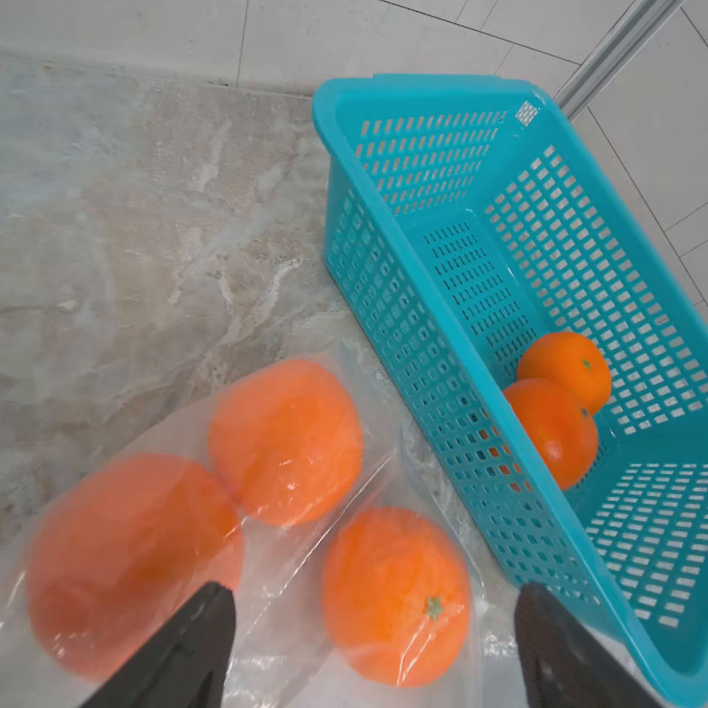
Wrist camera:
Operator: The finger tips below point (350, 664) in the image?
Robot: no
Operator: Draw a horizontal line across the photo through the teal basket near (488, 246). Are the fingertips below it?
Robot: yes
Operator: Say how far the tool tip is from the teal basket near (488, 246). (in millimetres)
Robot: 374
